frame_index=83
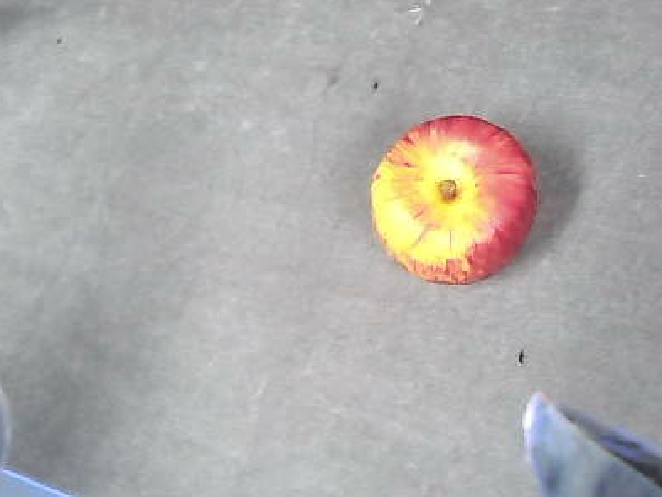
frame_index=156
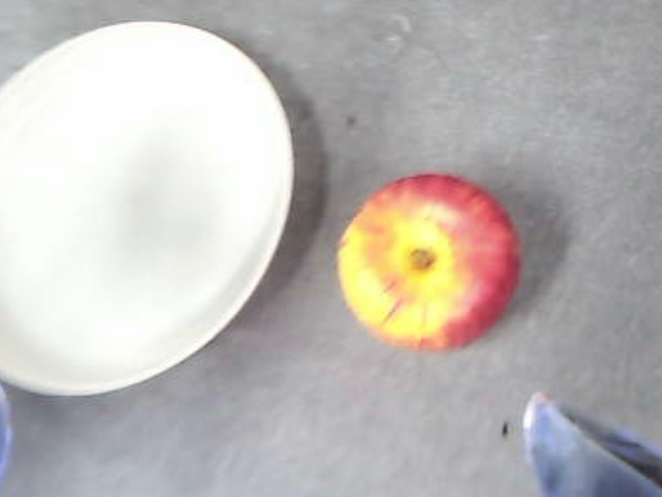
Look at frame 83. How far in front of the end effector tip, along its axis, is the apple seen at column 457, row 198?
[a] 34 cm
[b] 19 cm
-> b
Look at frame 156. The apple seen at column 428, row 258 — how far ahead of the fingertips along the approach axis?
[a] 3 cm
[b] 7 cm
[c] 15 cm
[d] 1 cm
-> c
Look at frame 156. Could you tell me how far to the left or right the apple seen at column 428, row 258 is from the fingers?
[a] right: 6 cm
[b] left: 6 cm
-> a
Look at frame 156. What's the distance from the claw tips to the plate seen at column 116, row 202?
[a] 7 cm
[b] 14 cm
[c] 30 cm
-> c
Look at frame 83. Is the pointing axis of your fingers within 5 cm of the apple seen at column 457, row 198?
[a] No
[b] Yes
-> a
